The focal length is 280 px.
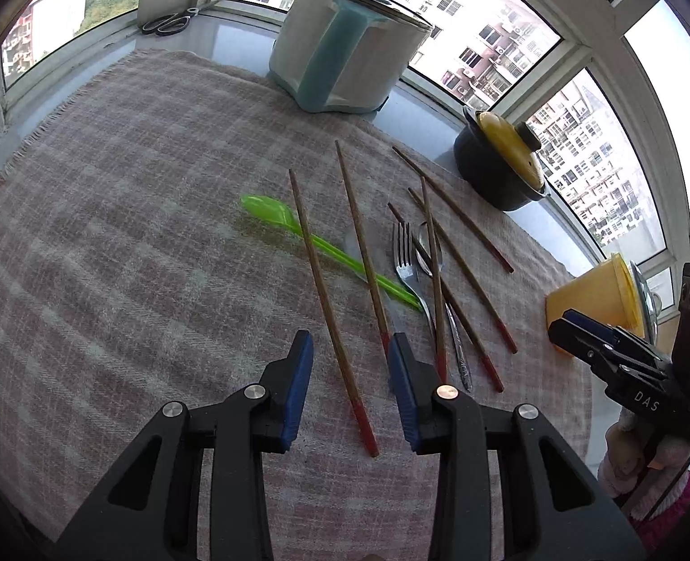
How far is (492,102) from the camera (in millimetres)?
430

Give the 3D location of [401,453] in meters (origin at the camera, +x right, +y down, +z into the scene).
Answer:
(0.042, 0.130, 0.176)

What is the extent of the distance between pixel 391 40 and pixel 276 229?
0.224 metres

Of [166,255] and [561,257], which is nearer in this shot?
[166,255]

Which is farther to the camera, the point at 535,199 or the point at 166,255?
the point at 535,199

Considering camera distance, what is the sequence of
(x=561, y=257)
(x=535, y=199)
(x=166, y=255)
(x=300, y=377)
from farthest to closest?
(x=561, y=257) → (x=535, y=199) → (x=166, y=255) → (x=300, y=377)

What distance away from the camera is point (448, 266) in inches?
10.54

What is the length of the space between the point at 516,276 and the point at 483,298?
0.104 metres

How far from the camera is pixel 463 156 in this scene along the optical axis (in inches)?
13.39

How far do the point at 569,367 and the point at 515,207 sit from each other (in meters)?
0.275

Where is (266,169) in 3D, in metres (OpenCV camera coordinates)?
(-0.068, -0.094, 0.218)

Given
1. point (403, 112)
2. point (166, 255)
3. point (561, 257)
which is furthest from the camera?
point (561, 257)

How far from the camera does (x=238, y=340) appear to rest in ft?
0.533

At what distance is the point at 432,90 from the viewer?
431 millimetres

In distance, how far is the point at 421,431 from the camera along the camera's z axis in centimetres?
6.5

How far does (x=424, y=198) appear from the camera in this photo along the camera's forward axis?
286mm

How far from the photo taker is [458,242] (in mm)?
289

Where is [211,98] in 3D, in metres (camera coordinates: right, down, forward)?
(-0.143, -0.190, 0.221)

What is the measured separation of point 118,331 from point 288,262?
0.130 metres

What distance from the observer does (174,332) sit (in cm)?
14.5

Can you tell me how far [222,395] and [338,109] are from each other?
12.15 inches

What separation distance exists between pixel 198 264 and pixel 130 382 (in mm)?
92

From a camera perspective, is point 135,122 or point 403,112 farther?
point 403,112
